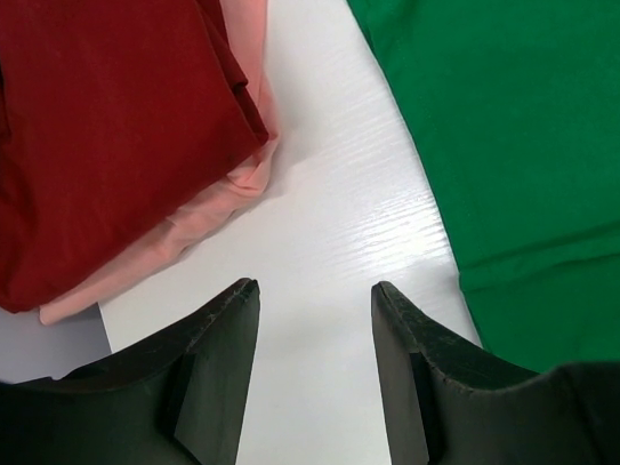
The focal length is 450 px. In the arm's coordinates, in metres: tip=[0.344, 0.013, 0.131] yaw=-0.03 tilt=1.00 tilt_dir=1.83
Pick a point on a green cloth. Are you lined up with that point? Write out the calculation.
Green cloth: at (537, 72)
Going straight down, the gripper lands at: (401, 275)
Gap right in the picture ≈ 0.074 m
Gap up in the picture ≈ 0.104 m
Picture right, in the arm's axes = (cos(yaw), sin(yaw)) = (cos(-0.03), sin(-0.03)) = (1.000, -0.030)
Picture up, in the arm's axes = (-sin(yaw), cos(yaw)) = (0.030, 1.000)
Move = gap right × picture right + gap up × picture up = 0.074 × (1.000, -0.030) + 0.104 × (0.030, 1.000) = (0.077, 0.102) m
New position = tip + move = (0.344, 0.013) + (0.077, 0.102) = (0.421, 0.115) m
Length of the move = √(0.077² + 0.102²) = 0.128 m
Lined up (within 0.02 m)? 0.128 ≥ 0.02, so no
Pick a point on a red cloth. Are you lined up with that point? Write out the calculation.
Red cloth: at (123, 98)
Going straight down, the gripper lands at: (401, 275)
Gap right in the picture ≈ -0.138 m
Gap up in the picture ≈ 0.100 m
Picture right, in the arm's axes = (cos(yaw), sin(yaw)) = (cos(-0.03), sin(-0.03)) = (1.000, -0.030)
Picture up, in the arm's axes = (-sin(yaw), cos(yaw)) = (0.030, 1.000)
Move = gap right × picture right + gap up × picture up = -0.138 × (1.000, -0.030) + 0.100 × (0.030, 1.000) = (-0.135, 0.104) m
New position = tip + move = (0.344, 0.013) + (-0.135, 0.104) = (0.209, 0.117) m
Length of the move = √((-0.135)² + 0.104²) = 0.170 m
Lined up (within 0.02 m)? 0.170 ≥ 0.02, so no
